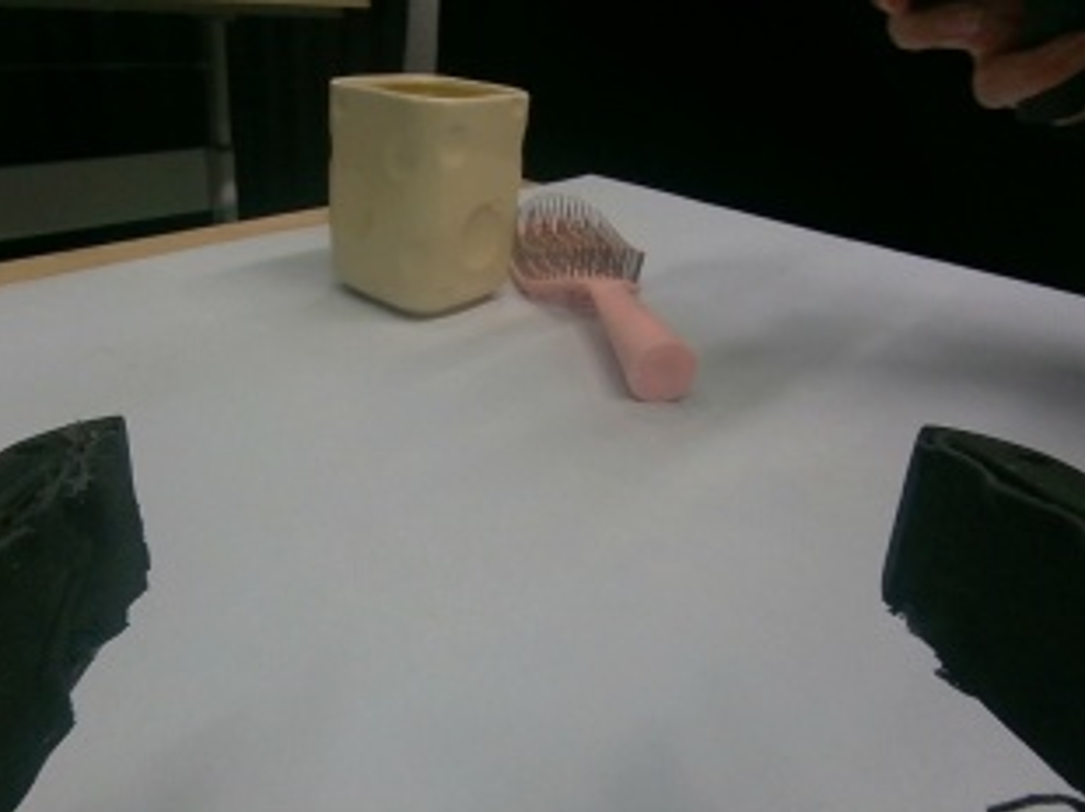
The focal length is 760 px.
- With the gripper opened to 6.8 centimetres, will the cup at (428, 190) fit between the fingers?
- Nope.
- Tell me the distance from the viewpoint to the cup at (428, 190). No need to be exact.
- Its depth is about 14 inches.
